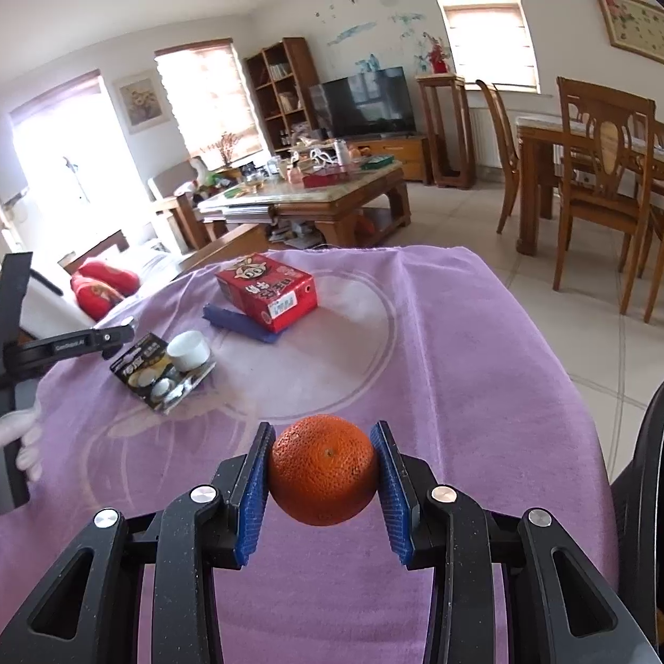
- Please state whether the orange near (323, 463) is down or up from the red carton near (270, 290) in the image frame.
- Down.
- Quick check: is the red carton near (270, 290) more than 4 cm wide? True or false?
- True.
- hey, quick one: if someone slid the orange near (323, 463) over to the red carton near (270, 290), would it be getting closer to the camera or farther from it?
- Farther.
